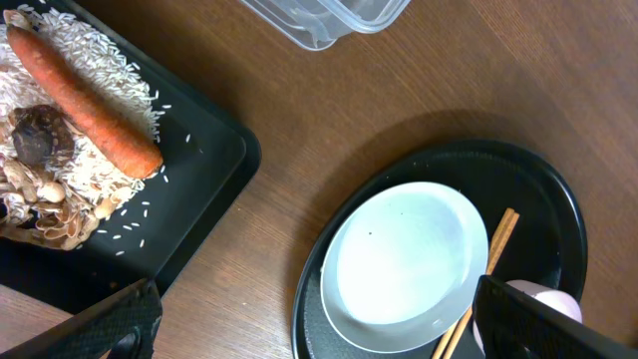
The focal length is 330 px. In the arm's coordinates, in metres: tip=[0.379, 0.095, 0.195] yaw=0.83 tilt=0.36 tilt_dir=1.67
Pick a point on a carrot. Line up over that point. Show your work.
Carrot: pixel (130, 150)
Going straight down, the gripper lands at: (262, 176)
Error right in the image ≈ -0.095 m
Error up in the image ≈ 0.028 m
Image right, in the arm's axes = (cos(yaw), sin(yaw)) = (cos(0.83), sin(0.83)) = (0.675, 0.738)
Image up, in the arm's axes = (-sin(yaw), cos(yaw)) = (-0.738, 0.675)
Move = error right · image right + error up · image up = -0.095 · (0.675, 0.738) + 0.028 · (-0.738, 0.675) = (-0.085, -0.051) m
Goal = tip + move = (0.379, 0.095) + (-0.085, -0.051) = (0.294, 0.044) m
Distance to move = √((-0.085)² + (-0.051)²) = 0.099 m
Already lined up (within 0.02 m)? 0.099 ≥ 0.02, so no
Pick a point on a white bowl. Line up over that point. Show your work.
White bowl: pixel (406, 260)
Going straight down, the gripper lands at: (262, 176)
Error right in the image ≈ 0.149 m
Error up in the image ≈ -0.096 m
Image right, in the arm's axes = (cos(yaw), sin(yaw)) = (cos(0.83), sin(0.83)) = (0.675, 0.738)
Image up, in the arm's axes = (-sin(yaw), cos(yaw)) = (-0.738, 0.675)
Move = error right · image right + error up · image up = 0.149 · (0.675, 0.738) + (-0.096) · (-0.738, 0.675) = (0.171, 0.045) m
Goal = tip + move = (0.379, 0.095) + (0.171, 0.045) = (0.550, 0.140) m
Distance to move = √(0.171² + 0.045²) = 0.177 m
Already lined up (within 0.02 m)? 0.177 ≥ 0.02, so no
